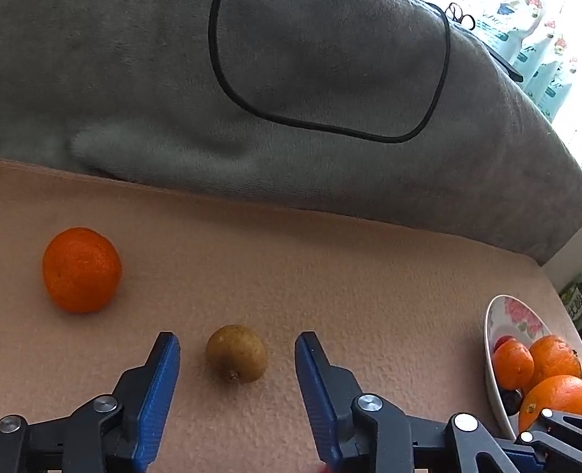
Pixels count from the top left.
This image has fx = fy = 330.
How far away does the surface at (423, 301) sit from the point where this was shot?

25.6cm

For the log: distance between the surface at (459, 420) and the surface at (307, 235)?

18.7cm

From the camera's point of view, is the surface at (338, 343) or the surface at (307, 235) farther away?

the surface at (307, 235)

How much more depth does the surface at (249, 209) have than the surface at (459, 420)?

16.6cm

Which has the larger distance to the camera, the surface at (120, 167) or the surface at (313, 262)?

the surface at (313, 262)

